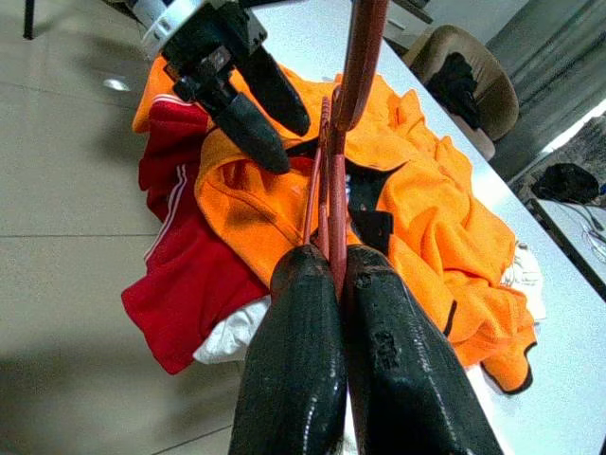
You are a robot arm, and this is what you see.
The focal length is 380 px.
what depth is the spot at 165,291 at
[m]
Around 0.344 m.
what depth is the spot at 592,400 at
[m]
Around 0.475 m.
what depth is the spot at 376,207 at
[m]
Around 0.359 m.
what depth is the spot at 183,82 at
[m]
Around 0.217 m.
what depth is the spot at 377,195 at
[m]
Around 0.365 m.
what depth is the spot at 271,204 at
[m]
Around 0.317 m.
